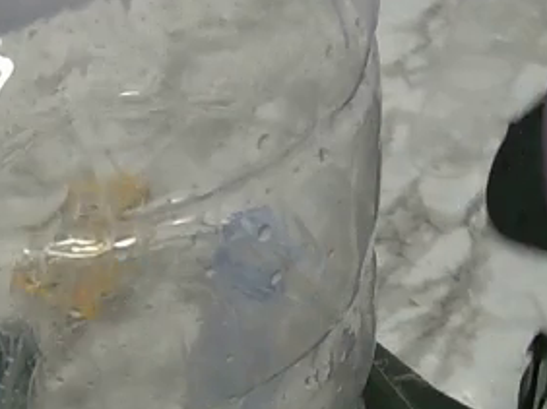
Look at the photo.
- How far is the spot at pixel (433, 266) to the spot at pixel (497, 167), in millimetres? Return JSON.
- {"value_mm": 284}
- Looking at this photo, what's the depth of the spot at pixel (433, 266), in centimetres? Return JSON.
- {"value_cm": 56.5}
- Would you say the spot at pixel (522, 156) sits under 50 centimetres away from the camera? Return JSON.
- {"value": true}
